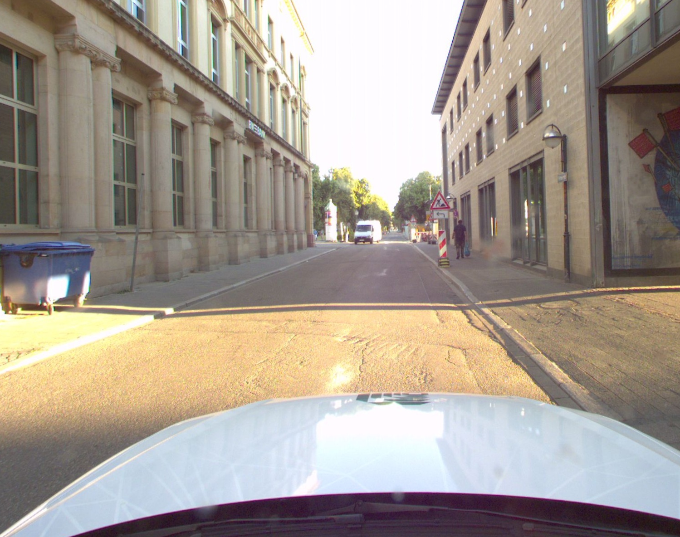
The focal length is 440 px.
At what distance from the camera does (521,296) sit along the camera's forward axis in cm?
891

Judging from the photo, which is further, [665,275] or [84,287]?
[84,287]

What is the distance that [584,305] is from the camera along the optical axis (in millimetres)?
7341

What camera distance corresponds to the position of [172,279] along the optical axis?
14445 mm

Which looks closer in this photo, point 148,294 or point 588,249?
point 588,249

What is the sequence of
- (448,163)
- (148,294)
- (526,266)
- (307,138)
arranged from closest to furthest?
(148,294) → (526,266) → (448,163) → (307,138)

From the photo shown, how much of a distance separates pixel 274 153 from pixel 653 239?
2271cm

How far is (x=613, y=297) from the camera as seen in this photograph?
302 inches

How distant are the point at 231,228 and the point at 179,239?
213 inches

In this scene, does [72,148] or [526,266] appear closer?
[72,148]

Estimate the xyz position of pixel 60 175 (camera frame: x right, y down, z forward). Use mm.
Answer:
(-6310, -2143, 10615)

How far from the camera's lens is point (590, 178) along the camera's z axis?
8688mm

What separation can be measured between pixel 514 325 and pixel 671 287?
439 centimetres

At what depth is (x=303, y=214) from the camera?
34.5 metres

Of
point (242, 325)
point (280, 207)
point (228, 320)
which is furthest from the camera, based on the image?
point (280, 207)

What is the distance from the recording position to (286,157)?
1152 inches

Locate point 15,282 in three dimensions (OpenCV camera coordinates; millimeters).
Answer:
(-6019, 207, 9025)

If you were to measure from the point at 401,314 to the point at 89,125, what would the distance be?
8594 mm

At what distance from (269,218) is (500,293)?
708 inches

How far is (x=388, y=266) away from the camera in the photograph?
17.8 meters

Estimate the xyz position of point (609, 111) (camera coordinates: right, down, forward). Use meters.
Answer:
(5.70, -3.26, 8.49)

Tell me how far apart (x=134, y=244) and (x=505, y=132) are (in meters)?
12.5

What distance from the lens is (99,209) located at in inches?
449
